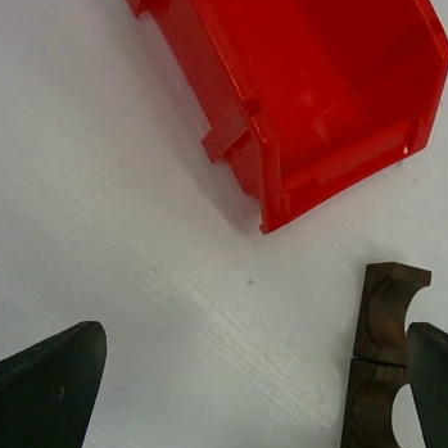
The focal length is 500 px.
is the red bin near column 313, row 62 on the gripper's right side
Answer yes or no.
yes
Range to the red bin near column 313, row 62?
0.313 m
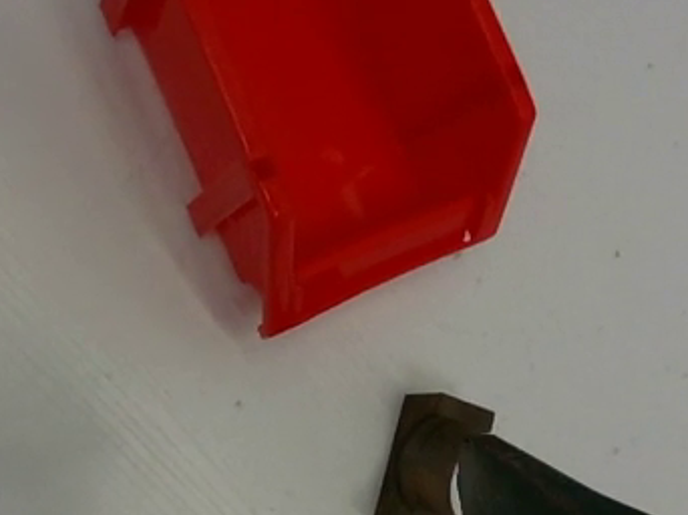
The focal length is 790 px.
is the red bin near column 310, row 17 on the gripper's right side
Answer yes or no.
yes
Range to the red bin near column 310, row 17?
0.355 m
